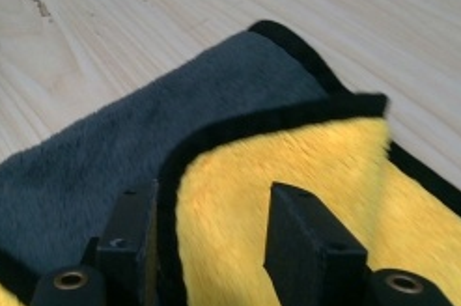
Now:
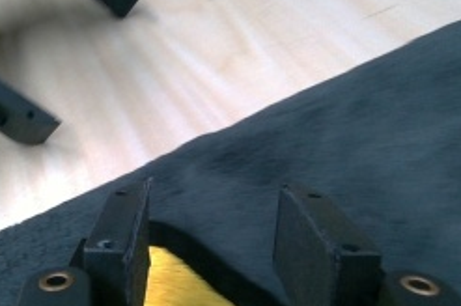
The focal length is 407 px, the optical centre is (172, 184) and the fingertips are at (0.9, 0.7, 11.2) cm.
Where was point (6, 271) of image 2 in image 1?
out of view
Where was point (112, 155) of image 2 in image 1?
out of view
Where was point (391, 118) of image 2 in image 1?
[175, 123]
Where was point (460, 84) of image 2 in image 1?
[232, 88]
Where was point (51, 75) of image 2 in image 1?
out of view
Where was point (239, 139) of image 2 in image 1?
[43, 153]
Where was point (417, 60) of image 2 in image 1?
[201, 69]
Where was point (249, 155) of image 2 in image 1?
[51, 168]
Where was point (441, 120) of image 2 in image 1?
[217, 121]
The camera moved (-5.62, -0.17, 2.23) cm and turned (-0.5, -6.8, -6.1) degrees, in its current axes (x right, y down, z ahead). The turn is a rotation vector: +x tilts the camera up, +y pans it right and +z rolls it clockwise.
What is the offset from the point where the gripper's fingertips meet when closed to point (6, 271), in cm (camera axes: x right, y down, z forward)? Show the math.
In image 1: out of view, so can't triangulate
Depth ≈ 13.4 cm
Right of the camera = (x - centre x) * depth / focal length = (6 - 172) * 13.4 / 407 = -5.5 cm
Down from the camera = (y - centre y) * depth / focal length = (271 - 184) * 13.4 / 407 = 2.9 cm
Offset = (right, down, depth) - fingertips = (-5.5, 2.9, 13.4) - (0.9, 0.7, 11.2) = (-6.4, 2.2, 2.2) cm
Would the fingertips close on that exact spot? no
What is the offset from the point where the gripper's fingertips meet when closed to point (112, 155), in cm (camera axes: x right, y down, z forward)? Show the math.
In image 1: out of view, so can't triangulate
Depth ≈ 17.5 cm
Right of the camera = (x - centre x) * depth / focal length = (112 - 172) * 17.5 / 407 = -2.6 cm
Down from the camera = (y - centre y) * depth / focal length = (155 - 184) * 17.5 / 407 = -1.2 cm
Offset = (right, down, depth) - fingertips = (-2.6, -1.2, 17.5) - (0.9, 0.7, 11.2) = (-3.5, -1.9, 6.3) cm
Would the fingertips close on that exact spot? no
